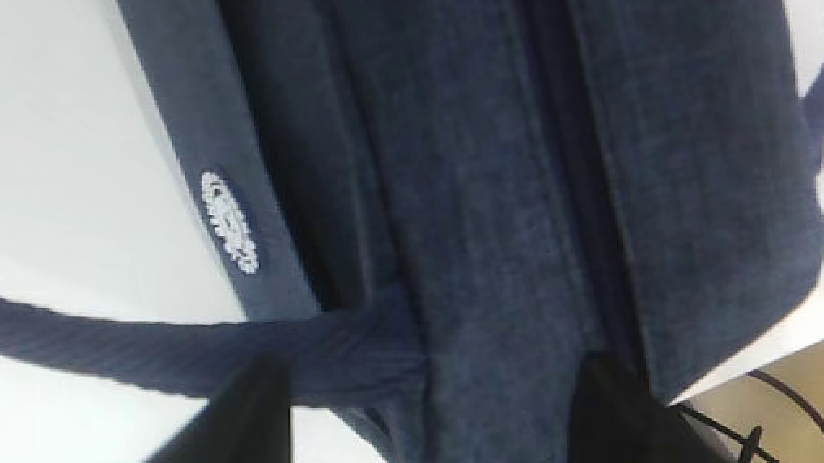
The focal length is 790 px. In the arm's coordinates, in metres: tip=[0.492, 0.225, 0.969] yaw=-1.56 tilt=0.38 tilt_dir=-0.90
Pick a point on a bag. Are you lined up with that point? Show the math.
Bag: at (520, 146)
Spot straight below the gripper: (415, 408)
Error right in the picture ≈ 0.022 m
Error up in the picture ≈ 0.042 m
Picture right, in the arm's axes = (cos(yaw), sin(yaw)) = (cos(-1.56), sin(-1.56)) = (0.011, -1.000)
Picture up, in the arm's axes = (-sin(yaw), cos(yaw)) = (1.000, 0.011)
Move = error right · picture right + error up · picture up = 0.022 · (0.011, -1.000) + 0.042 · (1.000, 0.011) = (0.042, -0.022) m
Goal = tip + move = (0.492, 0.225) + (0.042, -0.022) = (0.534, 0.203) m
Distance to move = √(0.042² + (-0.022)²) = 0.047 m
Lined up (within 0.02 m)? 0.047 ≥ 0.02, so no
